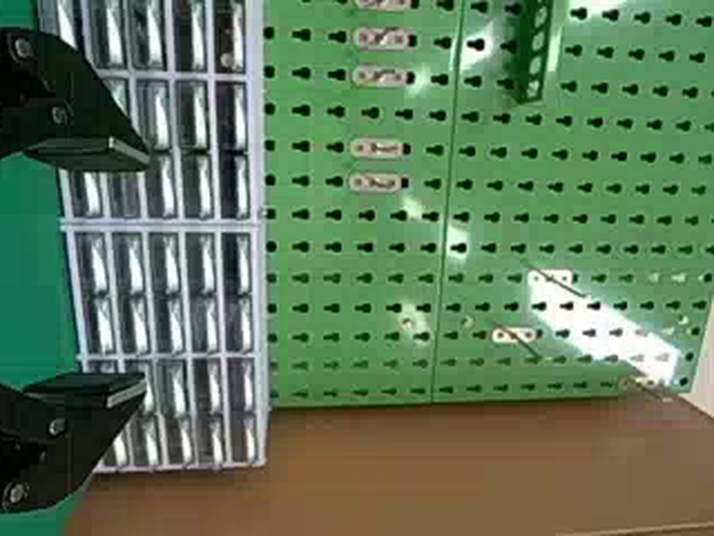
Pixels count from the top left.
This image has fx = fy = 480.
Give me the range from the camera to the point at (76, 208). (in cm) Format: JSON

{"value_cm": 59.2}

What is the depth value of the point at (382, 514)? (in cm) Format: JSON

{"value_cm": 66.3}

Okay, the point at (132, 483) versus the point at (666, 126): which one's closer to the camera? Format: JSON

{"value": "point at (132, 483)"}

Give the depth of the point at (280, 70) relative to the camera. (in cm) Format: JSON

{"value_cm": 73.7}

